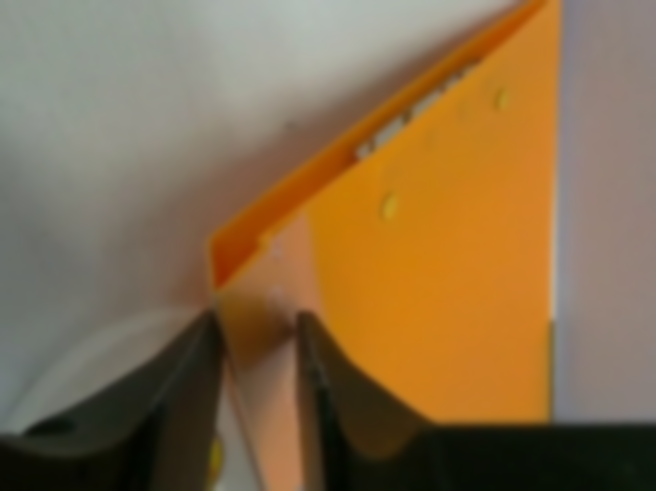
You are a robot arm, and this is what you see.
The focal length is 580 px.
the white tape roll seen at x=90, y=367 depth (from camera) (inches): 6.2
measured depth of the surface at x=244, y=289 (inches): 6.0
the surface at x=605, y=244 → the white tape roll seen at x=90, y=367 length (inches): 11.8
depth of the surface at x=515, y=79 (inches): 10.3
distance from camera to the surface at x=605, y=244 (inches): 13.7
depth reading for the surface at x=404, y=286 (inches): 9.0
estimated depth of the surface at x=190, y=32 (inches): 6.2
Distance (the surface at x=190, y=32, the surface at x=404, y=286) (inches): 4.9
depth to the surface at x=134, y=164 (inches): 6.0
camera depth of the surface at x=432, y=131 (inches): 8.5
